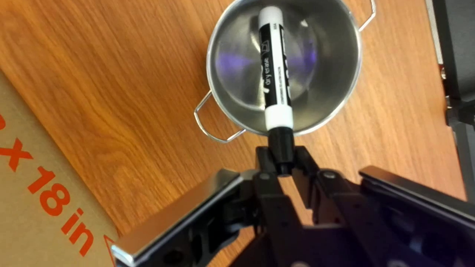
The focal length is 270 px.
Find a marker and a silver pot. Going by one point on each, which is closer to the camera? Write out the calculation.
Marker: at (277, 111), depth ~ 16.9 cm
Silver pot: at (322, 30), depth ~ 20.2 cm
Compare the depths: 16.9 < 20.2
Closer: marker
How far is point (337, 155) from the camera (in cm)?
26.7
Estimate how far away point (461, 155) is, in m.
0.301
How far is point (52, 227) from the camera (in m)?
0.219
